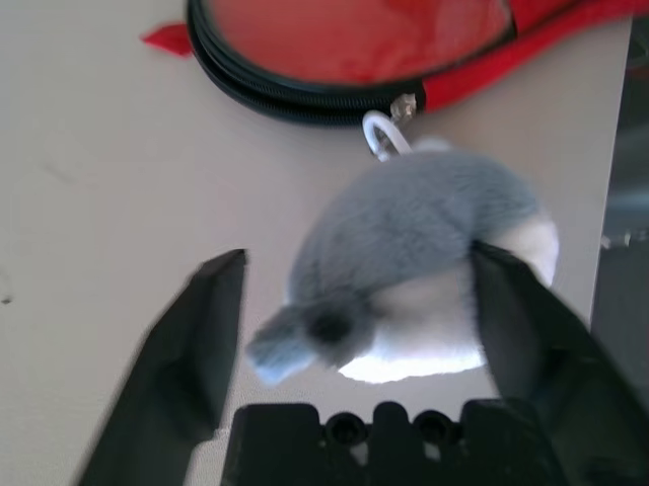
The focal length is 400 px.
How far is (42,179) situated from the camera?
20.4cm

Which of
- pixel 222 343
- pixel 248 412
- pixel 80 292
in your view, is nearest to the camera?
pixel 248 412

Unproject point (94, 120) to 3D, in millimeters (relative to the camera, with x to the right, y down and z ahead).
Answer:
(-123, -67, 215)

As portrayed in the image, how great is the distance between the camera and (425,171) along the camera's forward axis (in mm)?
125

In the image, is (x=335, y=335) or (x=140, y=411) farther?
(x=335, y=335)

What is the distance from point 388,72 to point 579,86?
3.80 inches

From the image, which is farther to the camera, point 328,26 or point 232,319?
point 328,26

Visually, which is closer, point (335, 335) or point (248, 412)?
point (248, 412)

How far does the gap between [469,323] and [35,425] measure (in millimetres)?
173

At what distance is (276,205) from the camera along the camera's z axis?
19.0cm

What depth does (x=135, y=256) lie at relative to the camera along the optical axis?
0.186m

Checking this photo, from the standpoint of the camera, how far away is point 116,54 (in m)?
0.231

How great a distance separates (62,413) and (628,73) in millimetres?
303

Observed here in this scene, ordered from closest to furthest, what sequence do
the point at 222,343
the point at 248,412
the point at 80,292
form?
the point at 248,412 < the point at 222,343 < the point at 80,292

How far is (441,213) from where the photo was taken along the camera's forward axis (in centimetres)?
12.0

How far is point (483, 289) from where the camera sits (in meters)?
0.110

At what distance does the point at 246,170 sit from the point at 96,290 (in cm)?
8.8

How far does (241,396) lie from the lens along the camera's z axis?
0.162m

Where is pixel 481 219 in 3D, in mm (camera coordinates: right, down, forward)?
(47, -8, 121)

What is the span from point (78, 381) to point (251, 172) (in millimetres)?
119

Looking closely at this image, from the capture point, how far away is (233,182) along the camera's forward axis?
0.196 metres

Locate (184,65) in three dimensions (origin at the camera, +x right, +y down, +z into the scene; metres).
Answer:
(-0.078, -0.101, 0.224)

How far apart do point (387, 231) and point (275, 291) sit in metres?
0.074
